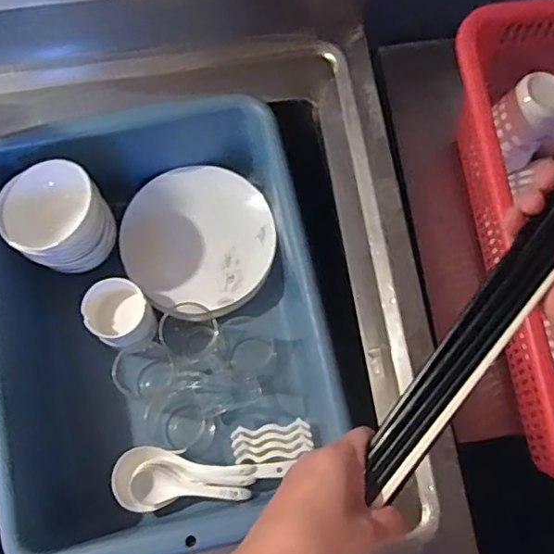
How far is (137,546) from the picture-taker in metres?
0.567

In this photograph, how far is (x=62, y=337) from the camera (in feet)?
2.481

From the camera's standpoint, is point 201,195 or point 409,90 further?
point 409,90

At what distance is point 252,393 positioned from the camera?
0.735m

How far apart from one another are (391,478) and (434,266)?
488mm

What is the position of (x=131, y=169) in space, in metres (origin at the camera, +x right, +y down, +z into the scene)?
(-0.191, -0.137, 0.781)

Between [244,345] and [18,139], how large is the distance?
0.372 meters

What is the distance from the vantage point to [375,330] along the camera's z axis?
2.049ft

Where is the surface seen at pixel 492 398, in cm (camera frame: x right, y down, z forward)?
(29.1, 16.6, 72.1)

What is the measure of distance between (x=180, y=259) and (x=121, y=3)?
0.337m

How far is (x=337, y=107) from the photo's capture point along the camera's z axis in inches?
28.58

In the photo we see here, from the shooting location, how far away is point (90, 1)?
2.545 feet

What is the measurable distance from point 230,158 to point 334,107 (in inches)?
5.84

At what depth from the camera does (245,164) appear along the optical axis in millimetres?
763

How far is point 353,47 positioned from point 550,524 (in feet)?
2.350

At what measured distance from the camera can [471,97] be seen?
0.651 metres

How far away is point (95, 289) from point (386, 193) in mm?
369

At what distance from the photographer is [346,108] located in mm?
723

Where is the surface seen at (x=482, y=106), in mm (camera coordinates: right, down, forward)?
(229, -184, 637)
